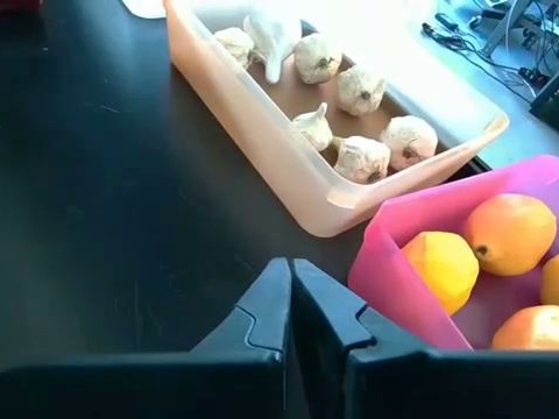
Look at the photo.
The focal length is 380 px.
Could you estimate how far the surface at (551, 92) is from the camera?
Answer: 99.2 in
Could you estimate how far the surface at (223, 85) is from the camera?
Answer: 11.1 in
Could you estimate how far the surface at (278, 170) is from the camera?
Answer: 10.2 in
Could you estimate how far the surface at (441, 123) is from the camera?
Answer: 13.8 in
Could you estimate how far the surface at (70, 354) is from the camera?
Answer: 7.1 in
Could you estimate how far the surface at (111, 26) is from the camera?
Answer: 14.3 in
